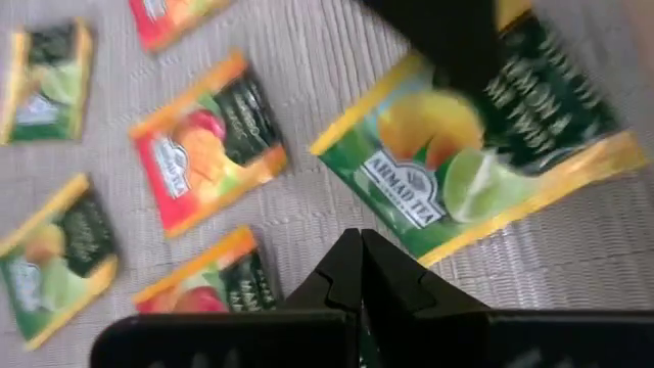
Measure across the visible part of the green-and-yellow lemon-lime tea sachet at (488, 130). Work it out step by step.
Actual size: about 9.5 cm
Edge pixels: (363, 199), (585, 77)
Size in the image = sqrt((585 - 363)^2 + (199 - 77)^2) = 253 px
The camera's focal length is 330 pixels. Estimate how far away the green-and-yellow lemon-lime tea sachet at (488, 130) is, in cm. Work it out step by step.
Distance from the camera = focal length * actual size / size in the image = 330 * 9.5 / 253 = 12.4 cm
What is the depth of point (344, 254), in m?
0.084
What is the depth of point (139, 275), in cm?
16.5
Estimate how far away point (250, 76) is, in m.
0.165
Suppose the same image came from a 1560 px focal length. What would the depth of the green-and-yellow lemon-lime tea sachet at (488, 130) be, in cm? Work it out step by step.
Distance from the camera = focal length * actual size / size in the image = 1560 * 9.5 / 253 = 58.6 cm
